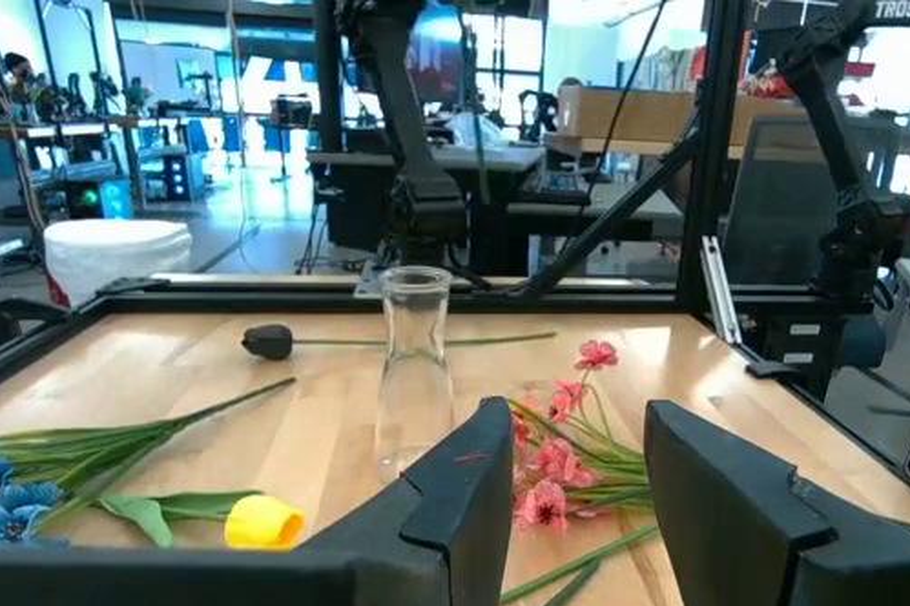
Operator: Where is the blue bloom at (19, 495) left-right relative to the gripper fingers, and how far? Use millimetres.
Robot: 289 mm left
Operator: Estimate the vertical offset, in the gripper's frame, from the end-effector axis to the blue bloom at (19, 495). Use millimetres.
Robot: 136 mm down
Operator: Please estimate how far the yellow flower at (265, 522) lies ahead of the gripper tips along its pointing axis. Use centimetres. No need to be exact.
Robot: Approximately 17 cm
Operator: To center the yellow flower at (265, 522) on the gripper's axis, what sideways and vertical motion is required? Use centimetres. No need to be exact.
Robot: 15 cm left; 15 cm down
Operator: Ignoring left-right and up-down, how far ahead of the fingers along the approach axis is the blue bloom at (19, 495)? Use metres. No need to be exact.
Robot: Approximately 0.17 m
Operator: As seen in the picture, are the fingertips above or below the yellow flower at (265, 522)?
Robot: Above
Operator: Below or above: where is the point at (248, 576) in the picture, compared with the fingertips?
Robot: Below
